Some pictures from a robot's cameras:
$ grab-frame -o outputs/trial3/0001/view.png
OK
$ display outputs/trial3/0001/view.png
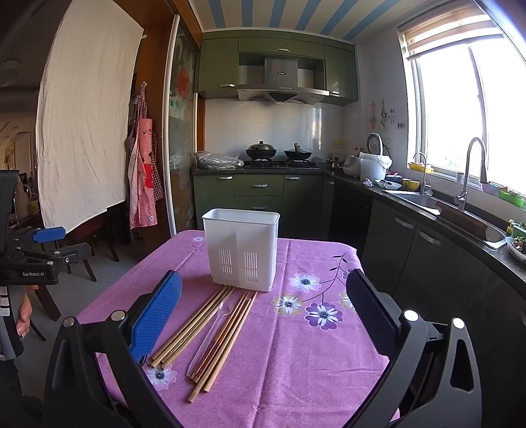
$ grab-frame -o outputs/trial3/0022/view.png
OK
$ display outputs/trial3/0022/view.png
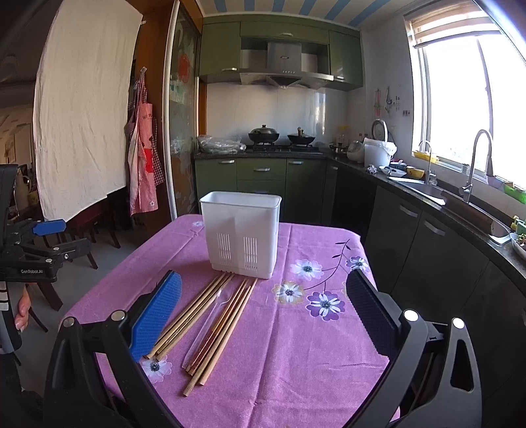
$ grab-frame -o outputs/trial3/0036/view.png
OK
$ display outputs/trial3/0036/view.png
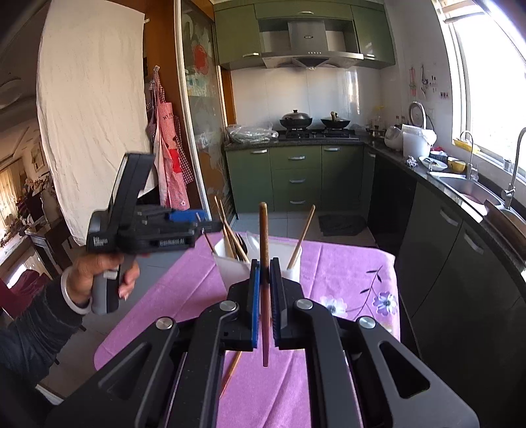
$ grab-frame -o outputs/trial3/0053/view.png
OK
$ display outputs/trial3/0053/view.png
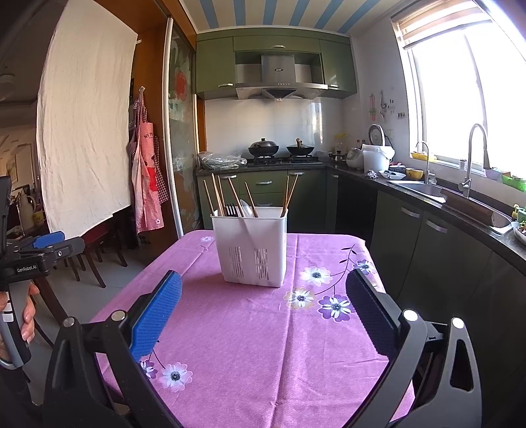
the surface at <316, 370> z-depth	22 cm
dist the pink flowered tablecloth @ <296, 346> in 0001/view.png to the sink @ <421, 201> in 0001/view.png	123 cm
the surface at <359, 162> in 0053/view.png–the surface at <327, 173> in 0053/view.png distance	46 cm
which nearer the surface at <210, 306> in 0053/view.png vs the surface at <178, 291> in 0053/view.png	the surface at <178, 291> in 0053/view.png
